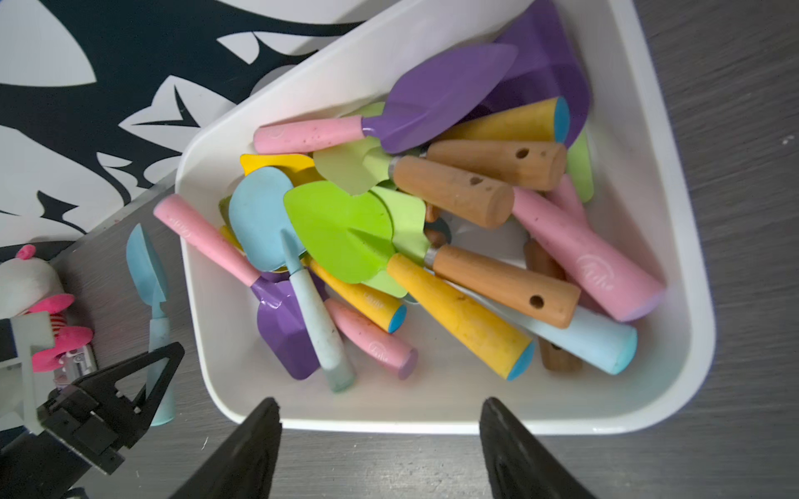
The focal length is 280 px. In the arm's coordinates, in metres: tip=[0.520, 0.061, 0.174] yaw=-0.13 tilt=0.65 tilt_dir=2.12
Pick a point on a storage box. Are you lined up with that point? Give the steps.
Storage box: at (639, 208)
Spot straight below the gripper: (450, 338)
Error right in the image ≈ 0.099 m
Error up in the image ≈ 0.074 m
Image right, in the arm's axes = (cos(yaw), sin(yaw)) = (cos(-0.13), sin(-0.13)) = (0.992, -0.130)
Image up, in the arm's axes = (-sin(yaw), cos(yaw)) = (0.130, 0.992)
Move = error right · image right + error up · image up = 0.099 · (0.992, -0.130) + 0.074 · (0.130, 0.992) = (0.108, 0.061) m
Goal = tip + move = (0.520, 0.061) + (0.108, 0.061) = (0.628, 0.122) m
Length of the move = √(0.108² + 0.061²) = 0.124 m
Lined up (within 0.02 m)? 0.124 ≥ 0.02, so no
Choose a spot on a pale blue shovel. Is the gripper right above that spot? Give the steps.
Pale blue shovel: at (145, 267)
Spot straight below the gripper: (450, 338)
Error right in the image ≈ -0.319 m
Error up in the image ≈ 0.040 m
Image right, in the arm's axes = (cos(yaw), sin(yaw)) = (cos(-0.13), sin(-0.13)) = (0.992, -0.130)
Image up, in the arm's axes = (-sin(yaw), cos(yaw)) = (0.130, 0.992)
Move = error right · image right + error up · image up = -0.319 · (0.992, -0.130) + 0.040 · (0.130, 0.992) = (-0.311, 0.081) m
Goal = tip + move = (0.520, 0.061) + (-0.311, 0.081) = (0.209, 0.142) m
Length of the move = √((-0.311)² + 0.081²) = 0.321 m
Lined up (within 0.02 m)? 0.321 ≥ 0.02, so no
